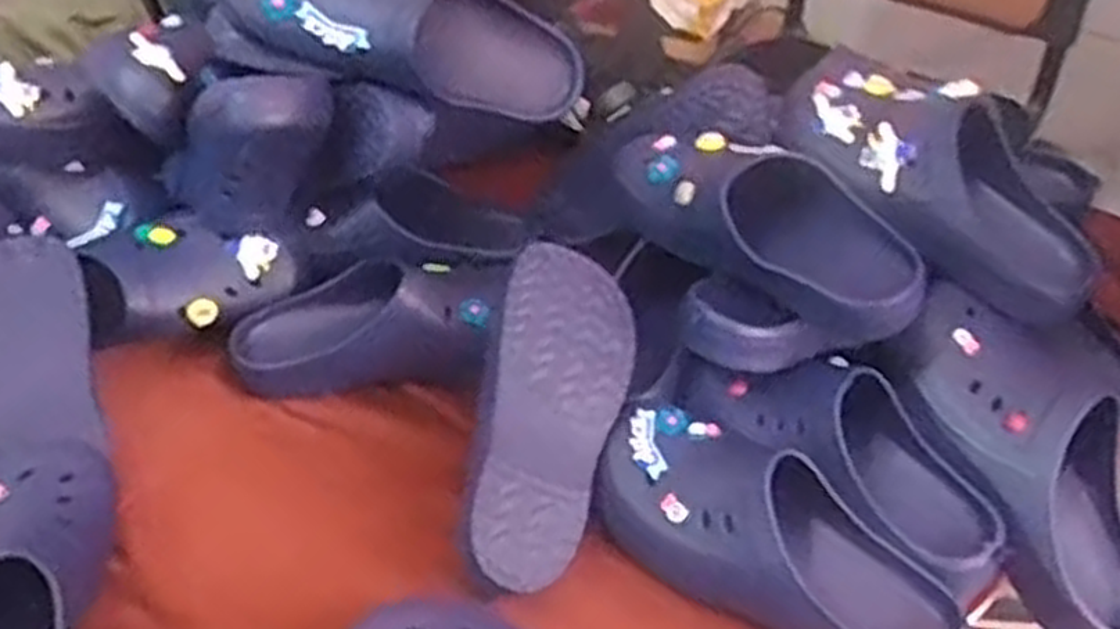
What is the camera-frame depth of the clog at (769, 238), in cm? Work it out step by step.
Opposite edges: (622, 145), (920, 310)
Actual size parallel to the image plane ≈ 27.8 cm
Size in pixels = √((920 − 622)² + (310 − 145)²) = 341 px
Focal length ≈ 1050 px
Distance from the camera = focal length × actual size / size in pixels = 1050 × 27.8 / 341 = 85.6 cm
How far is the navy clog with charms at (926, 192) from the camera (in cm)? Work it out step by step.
Opposite edges: (815, 63), (1092, 291)
Actual size parallel to the image plane ≈ 30.6 cm
Size in pixels = √((1092 − 815)² + (291 − 63)²) = 359 px
Distance from the camera = focal length × actual size / size in pixels = 1050 × 30.6 / 359 = 89.5 cm
